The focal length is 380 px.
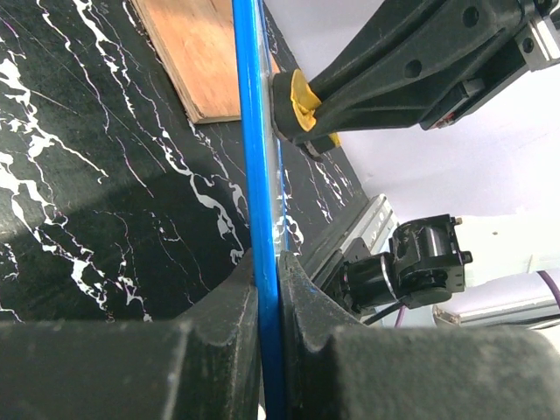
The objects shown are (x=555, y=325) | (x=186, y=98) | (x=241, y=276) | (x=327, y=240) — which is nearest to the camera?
(x=241, y=276)

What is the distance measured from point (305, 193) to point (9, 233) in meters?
0.351

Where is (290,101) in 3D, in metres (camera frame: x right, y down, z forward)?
(0.006, -0.055, 0.194)

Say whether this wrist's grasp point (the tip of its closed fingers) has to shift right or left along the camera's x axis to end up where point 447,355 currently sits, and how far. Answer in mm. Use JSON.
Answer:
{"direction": "right", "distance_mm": 18}

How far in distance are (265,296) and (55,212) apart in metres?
0.195

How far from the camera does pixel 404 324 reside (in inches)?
23.16

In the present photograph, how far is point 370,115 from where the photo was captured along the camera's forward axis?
229 millimetres

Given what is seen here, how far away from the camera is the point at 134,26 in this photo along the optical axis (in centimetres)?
35.7

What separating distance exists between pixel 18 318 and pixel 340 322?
0.643ft

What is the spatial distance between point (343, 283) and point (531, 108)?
41.4cm

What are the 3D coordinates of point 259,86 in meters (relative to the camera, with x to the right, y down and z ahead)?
(-0.005, -0.032, 0.098)

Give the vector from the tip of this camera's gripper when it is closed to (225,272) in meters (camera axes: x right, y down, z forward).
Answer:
(-0.044, 0.036, 0.184)

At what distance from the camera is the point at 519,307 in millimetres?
675

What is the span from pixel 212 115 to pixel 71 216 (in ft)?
0.604

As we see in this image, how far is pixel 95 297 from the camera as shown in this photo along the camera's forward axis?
23.5cm

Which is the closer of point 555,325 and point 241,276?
point 241,276

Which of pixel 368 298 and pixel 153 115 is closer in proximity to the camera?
pixel 153 115

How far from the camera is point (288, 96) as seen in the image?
0.638 ft

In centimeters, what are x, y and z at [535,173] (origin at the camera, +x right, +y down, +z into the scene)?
(41.5, -5.9, 61.4)

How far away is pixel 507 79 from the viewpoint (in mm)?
180

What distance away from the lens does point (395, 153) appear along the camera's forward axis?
0.689 meters

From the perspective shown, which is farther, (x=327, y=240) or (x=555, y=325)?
(x=555, y=325)

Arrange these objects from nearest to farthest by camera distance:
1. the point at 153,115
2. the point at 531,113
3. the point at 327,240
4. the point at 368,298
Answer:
1. the point at 153,115
2. the point at 368,298
3. the point at 327,240
4. the point at 531,113

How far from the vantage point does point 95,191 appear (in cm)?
26.2

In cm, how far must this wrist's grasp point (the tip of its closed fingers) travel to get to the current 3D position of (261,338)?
5.5

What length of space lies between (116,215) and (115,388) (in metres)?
0.260

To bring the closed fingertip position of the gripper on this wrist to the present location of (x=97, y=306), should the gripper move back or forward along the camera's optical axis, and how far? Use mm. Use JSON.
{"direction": "forward", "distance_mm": 84}
